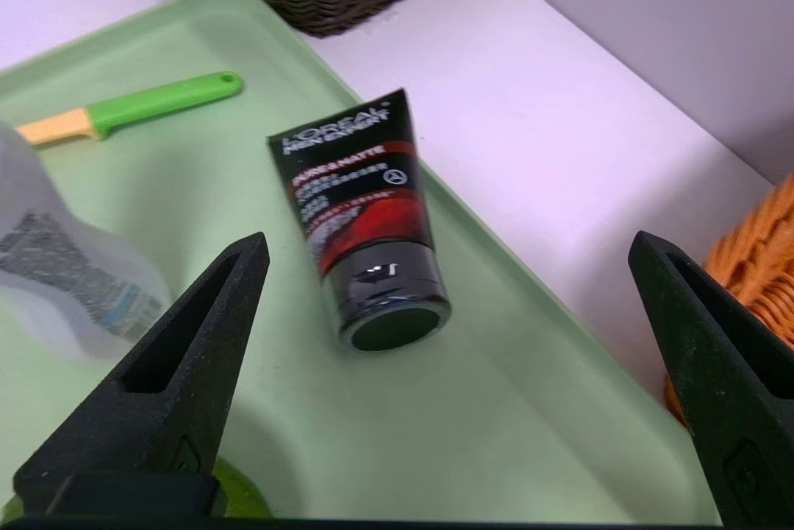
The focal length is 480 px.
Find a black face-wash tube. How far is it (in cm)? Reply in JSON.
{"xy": [345, 155], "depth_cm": 22.0}
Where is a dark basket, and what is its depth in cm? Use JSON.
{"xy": [322, 24], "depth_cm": 27.9}
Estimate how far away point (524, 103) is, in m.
0.29
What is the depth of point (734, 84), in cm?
26.5
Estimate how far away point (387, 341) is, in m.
0.20
